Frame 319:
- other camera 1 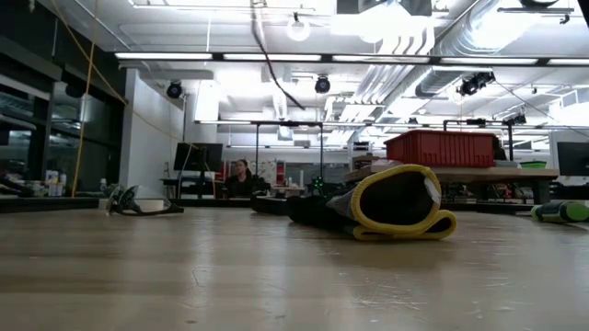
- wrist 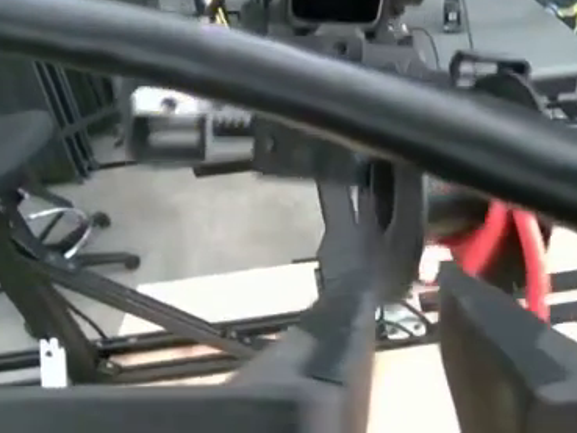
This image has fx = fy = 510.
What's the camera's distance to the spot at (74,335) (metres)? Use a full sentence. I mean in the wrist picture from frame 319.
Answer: The spot at (74,335) has a depth from the camera of 0.66m.
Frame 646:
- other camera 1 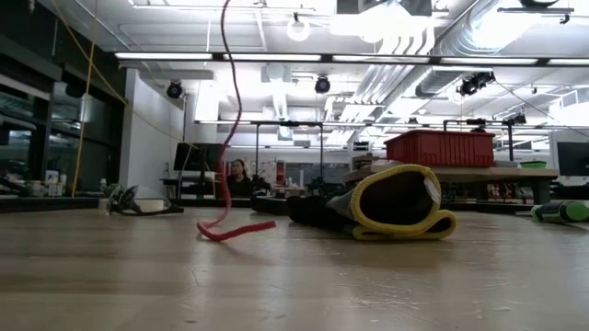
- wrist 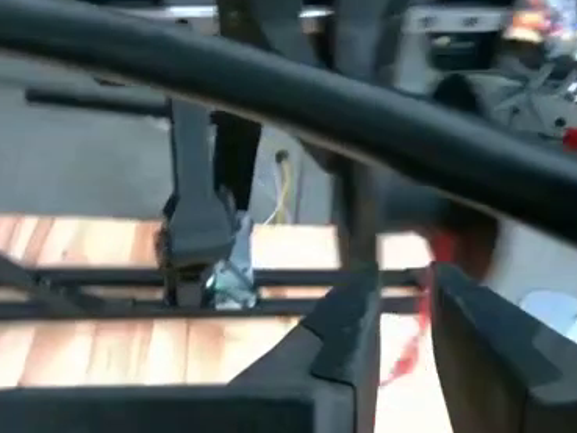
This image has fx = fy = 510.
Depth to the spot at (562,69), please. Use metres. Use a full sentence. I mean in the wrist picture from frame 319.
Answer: The camera sees the spot at (562,69) at a depth of 0.74m.
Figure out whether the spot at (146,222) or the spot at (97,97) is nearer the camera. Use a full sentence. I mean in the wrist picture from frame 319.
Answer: For the spot at (97,97) versus the spot at (146,222), closer to the camera is the spot at (146,222).
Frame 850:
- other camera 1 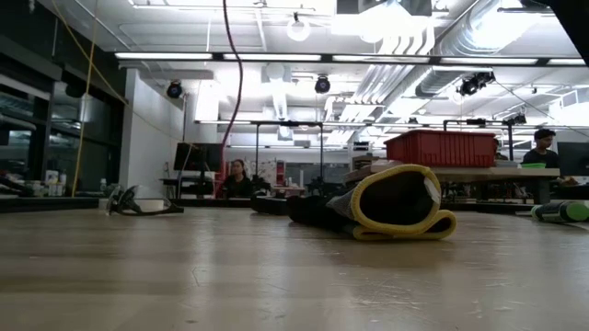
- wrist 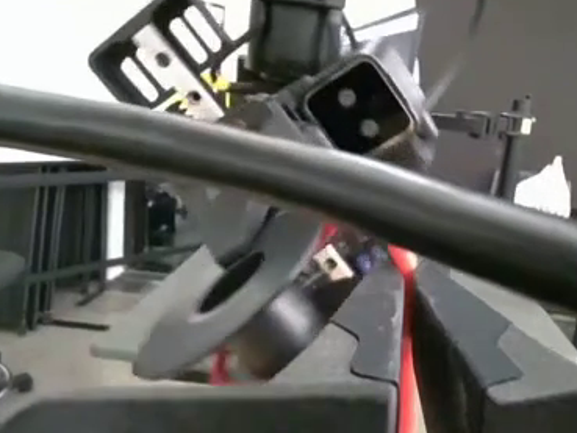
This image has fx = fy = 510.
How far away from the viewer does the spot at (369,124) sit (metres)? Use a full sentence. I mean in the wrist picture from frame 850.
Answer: Relative to the camera, the spot at (369,124) sits at a depth of 0.25m.
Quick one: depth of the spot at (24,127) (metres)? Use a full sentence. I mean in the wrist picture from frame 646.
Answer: The spot at (24,127) sits 2.31m from the camera.
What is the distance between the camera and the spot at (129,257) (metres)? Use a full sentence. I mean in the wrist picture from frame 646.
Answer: Along the camera's viewing axis, the spot at (129,257) is 0.75m out.
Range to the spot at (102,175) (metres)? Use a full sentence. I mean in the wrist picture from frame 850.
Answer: From where the picture was taken, the spot at (102,175) is about 2.81m away.
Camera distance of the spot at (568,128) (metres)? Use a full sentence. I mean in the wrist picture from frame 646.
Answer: The picture puts the spot at (568,128) at a depth of 2.84m.
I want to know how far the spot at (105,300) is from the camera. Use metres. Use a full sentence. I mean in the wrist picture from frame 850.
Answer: From the lens, the spot at (105,300) is about 3.18m away.
